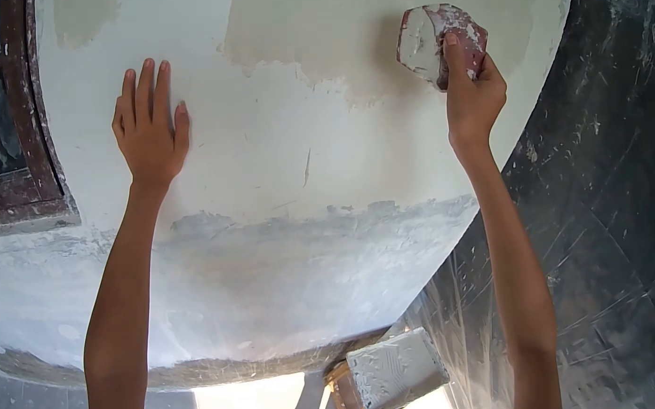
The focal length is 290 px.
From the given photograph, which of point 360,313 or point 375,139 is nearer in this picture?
point 375,139

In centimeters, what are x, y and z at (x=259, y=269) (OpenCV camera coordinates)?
(-14.2, 13.5, 57.9)

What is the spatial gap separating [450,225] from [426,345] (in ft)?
2.033

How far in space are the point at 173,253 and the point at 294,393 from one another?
115.0cm

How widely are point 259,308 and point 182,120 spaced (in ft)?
1.743

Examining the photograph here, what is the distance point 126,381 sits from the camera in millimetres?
168

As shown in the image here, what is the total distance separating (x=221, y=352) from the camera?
0.855m

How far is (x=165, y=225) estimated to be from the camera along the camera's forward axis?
0.428 m

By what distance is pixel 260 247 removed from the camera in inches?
21.17

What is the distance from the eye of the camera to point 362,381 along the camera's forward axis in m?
0.910

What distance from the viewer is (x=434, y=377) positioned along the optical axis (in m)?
0.922

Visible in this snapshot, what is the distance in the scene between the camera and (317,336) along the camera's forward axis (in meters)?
0.958

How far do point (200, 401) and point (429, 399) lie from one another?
3.798 ft

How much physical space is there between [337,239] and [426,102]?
12.56 inches

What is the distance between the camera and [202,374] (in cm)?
96.1

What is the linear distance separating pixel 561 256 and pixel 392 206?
1.640ft

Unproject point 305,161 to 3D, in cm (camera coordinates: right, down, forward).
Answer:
(-3.4, -6.7, 44.3)

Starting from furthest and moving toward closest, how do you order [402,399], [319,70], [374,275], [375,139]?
1. [402,399]
2. [374,275]
3. [375,139]
4. [319,70]

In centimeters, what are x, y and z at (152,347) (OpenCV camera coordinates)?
(-54.6, 44.0, 69.9)

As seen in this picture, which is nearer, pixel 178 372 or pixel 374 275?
pixel 374 275

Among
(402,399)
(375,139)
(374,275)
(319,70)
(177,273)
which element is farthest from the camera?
(402,399)

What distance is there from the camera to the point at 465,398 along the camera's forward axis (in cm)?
105.6

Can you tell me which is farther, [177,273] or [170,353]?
[170,353]
